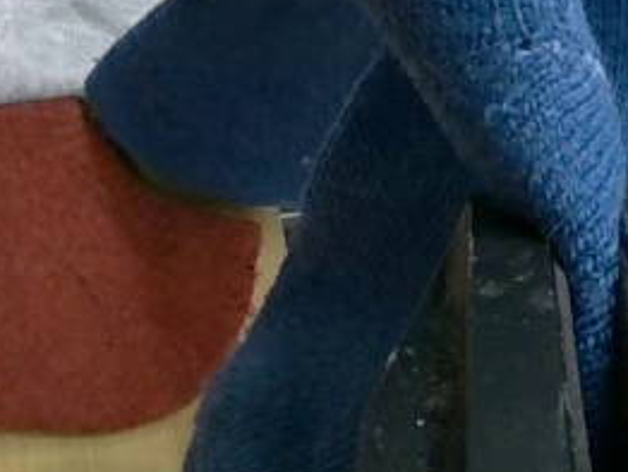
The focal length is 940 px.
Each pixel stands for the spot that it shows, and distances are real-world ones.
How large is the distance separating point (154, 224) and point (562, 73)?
22.9 cm

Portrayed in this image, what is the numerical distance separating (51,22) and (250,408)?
8.50 inches

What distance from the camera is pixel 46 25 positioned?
30.1cm

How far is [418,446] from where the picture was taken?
0.065 meters

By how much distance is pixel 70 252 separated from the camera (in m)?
0.279

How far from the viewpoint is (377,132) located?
109 mm

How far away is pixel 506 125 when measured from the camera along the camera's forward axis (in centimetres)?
7.2

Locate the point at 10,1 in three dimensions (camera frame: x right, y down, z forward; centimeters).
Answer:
(-9.2, -7.3, 29.9)

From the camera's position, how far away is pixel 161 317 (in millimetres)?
283

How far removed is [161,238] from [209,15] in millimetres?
89

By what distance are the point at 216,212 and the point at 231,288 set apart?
0.079 ft

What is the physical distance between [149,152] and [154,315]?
4.6 centimetres

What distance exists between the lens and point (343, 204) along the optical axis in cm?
11.6

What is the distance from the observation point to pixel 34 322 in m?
0.268

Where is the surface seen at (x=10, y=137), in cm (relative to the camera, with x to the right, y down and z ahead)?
(-8.5, -2.9, 28.3)

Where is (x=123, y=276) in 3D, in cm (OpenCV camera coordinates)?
(-5.3, 1.1, 28.3)

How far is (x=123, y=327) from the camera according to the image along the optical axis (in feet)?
0.910
